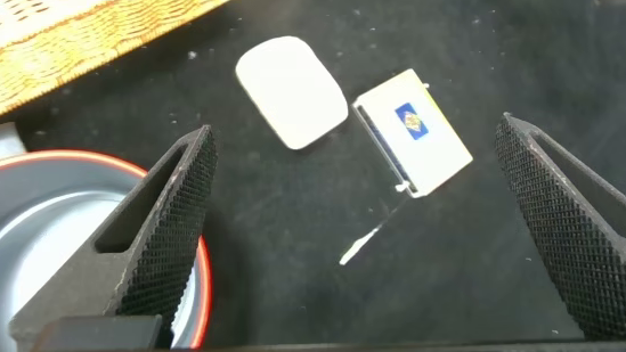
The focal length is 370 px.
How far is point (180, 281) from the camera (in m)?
0.09
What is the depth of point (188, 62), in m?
0.28
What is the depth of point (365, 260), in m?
0.28
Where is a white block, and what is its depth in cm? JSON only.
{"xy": [285, 79], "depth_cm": 28.6}
